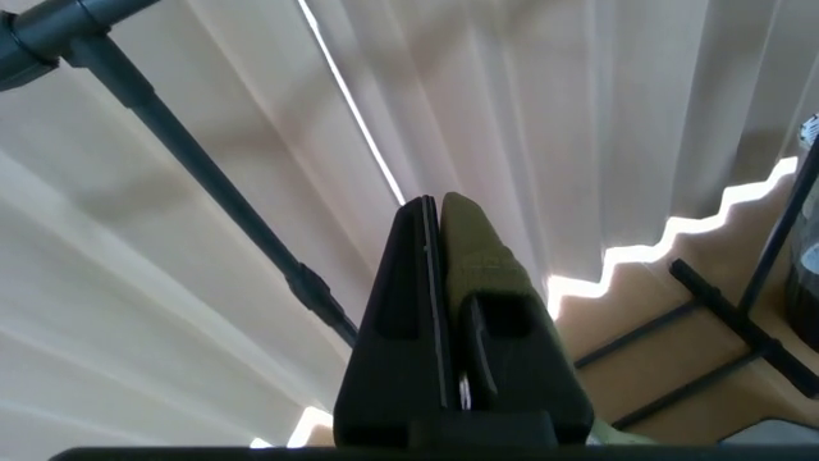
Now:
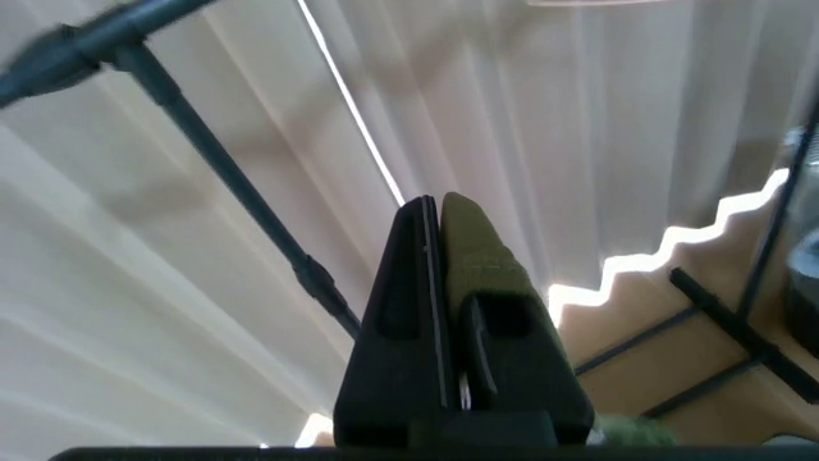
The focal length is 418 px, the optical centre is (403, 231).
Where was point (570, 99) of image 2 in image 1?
[577, 87]
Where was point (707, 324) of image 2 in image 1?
[707, 317]
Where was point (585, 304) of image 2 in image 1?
[584, 295]
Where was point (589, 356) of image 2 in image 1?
[587, 350]
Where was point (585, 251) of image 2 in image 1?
[586, 243]
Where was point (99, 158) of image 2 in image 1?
[73, 153]
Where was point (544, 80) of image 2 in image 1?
[551, 67]
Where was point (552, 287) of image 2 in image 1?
[551, 279]
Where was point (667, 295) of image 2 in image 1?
[667, 287]
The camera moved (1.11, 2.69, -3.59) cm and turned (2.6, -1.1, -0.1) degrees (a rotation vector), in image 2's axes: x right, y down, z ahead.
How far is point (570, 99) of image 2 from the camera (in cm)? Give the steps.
Same point in image 1: (577, 87)
Lens distortion: small
With the camera's turn undone = (577, 87) rotated by (-2.6, 1.1, 0.1) degrees = (584, 107)
Disparity in x = 584 - 570 = 14 px
Pixels from centre = 584 - 403 = 181 px
Depth = (focal length · move right - pixels from centre · move ahead) / disparity = (418 · 1.11 - 181 · (-3.59)) / 14 = (463.98 - (-649.79)) / 14 = 1113.77 / 14 = 79.6 cm
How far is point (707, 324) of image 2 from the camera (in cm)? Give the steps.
Same point in image 1: (707, 317)
Lens distortion: small
With the camera's turn undone = (707, 317) rotated by (-2.6, 1.1, 0.1) degrees = (723, 339)
Disparity in x = 723 - 707 = 16 px
Pixels from centre = 723 - 403 = 320 px
Depth = (focal length · move right - pixels from centre · move ahead) / disparity = (418 · 1.11 - 320 · (-3.59)) / 16 = (463.98 - (-1148.8)) / 16 = 1612.78 / 16 = 100.8 cm
